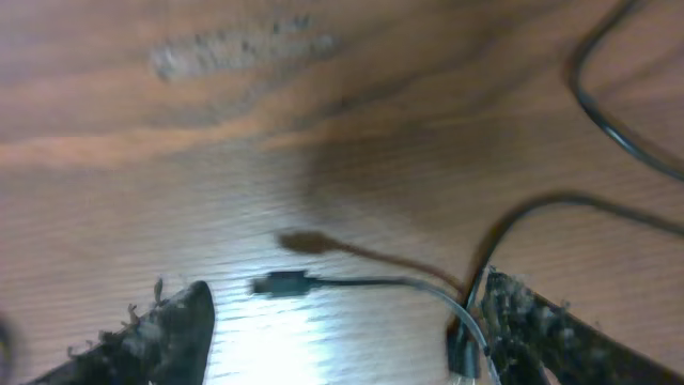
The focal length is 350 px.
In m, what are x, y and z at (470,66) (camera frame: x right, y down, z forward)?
(0.055, -0.052, 0.144)

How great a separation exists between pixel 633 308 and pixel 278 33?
0.19 m

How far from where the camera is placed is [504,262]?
0.15m

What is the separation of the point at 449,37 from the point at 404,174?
0.06 metres

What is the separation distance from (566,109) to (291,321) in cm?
15.0

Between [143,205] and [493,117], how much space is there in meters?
0.16

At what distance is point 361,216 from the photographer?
0.15 m

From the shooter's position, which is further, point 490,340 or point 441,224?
point 441,224

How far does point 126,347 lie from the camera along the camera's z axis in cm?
6.3

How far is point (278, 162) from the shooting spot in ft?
0.49

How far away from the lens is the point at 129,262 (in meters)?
0.16

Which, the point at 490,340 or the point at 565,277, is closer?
the point at 490,340

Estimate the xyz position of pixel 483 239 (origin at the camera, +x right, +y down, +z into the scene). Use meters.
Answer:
(0.063, 0.021, 0.150)

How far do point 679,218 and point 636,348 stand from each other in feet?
0.19

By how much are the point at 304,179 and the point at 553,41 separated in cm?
11.9

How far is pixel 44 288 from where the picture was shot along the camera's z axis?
0.520 ft

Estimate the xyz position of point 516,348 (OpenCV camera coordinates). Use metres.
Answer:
(0.041, 0.036, 0.078)

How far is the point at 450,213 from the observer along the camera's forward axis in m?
0.15

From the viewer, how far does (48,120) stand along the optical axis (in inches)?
5.98

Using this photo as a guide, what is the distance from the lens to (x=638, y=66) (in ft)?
0.47
